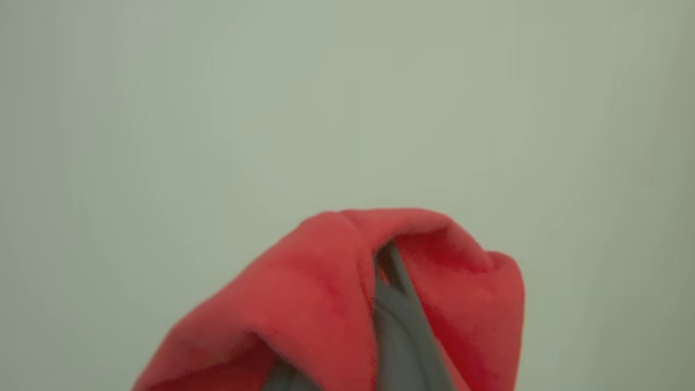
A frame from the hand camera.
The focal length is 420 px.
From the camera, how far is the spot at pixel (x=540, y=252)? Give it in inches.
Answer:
I'd say 30.4 in.
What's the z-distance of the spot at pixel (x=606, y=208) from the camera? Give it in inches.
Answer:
That's 31.4 in.
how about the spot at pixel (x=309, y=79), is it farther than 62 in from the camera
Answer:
No.
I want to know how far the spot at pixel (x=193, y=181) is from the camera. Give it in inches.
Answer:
About 27.2 in.
